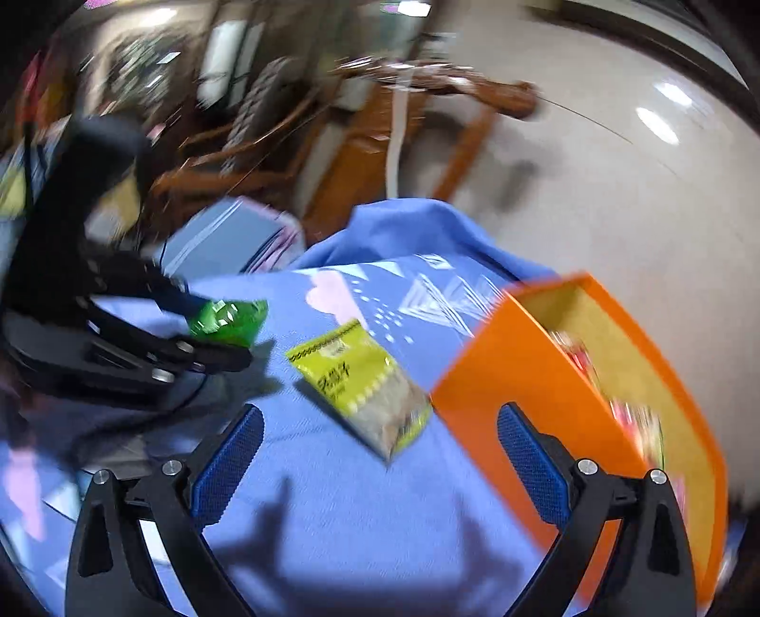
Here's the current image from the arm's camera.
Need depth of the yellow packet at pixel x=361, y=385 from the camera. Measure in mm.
The yellow packet at pixel x=361, y=385 sits about 196mm away.
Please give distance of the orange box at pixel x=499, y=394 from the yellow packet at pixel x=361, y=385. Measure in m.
They're about 0.091m apart.
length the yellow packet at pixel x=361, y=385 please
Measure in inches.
About 3.9in, I think.
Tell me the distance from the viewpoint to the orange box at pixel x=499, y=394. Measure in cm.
Approximately 17.3cm.
